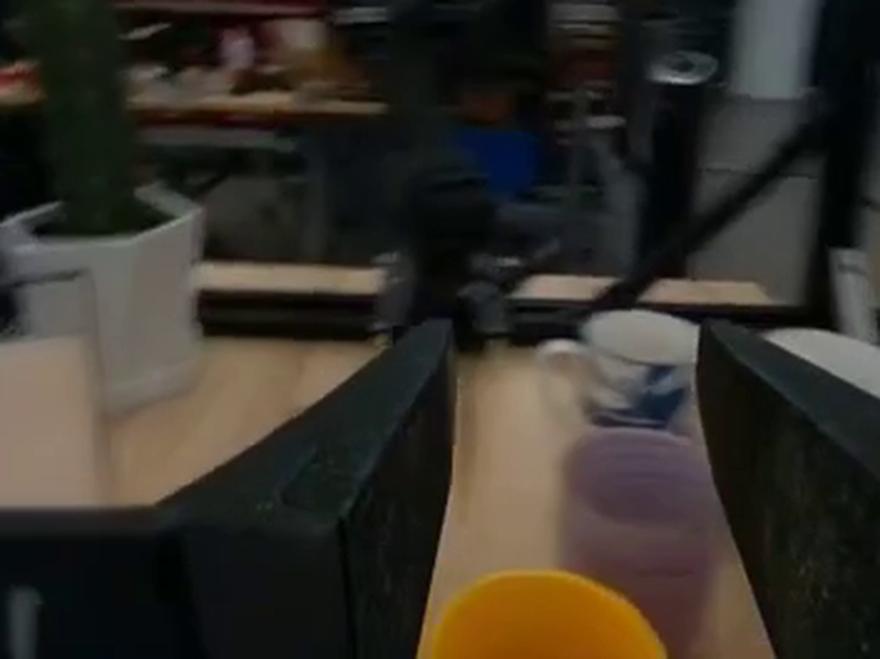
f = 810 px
by how far is the orange-yellow mug located at (530, 615) above or below the gripper axis in the wrist cam image
A: 8.2 inches down
B: 8.2 inches up

A: 8.2 inches down

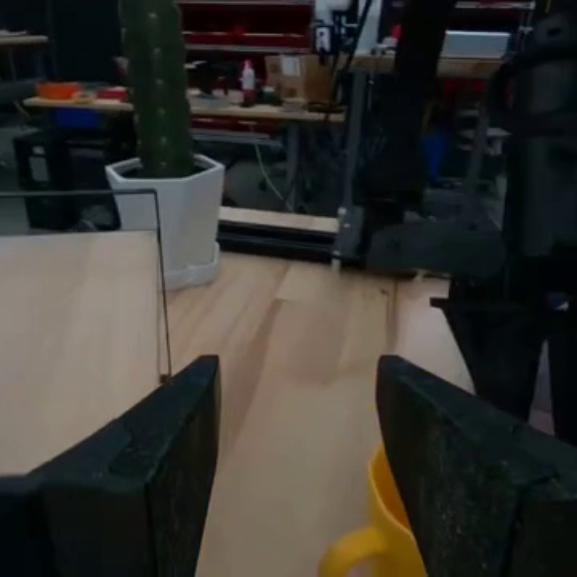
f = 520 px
by how far is the orange-yellow mug located at (382, 544) above or below the gripper axis in the wrist cam image
A: 5.5 inches up
B: 5.5 inches down

B: 5.5 inches down

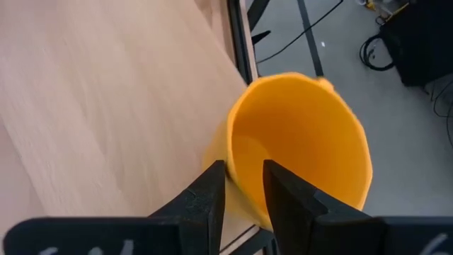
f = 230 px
by how far is the orange-yellow mug located at (291, 125) above or below the gripper axis in the wrist cam image

0.1 inches up

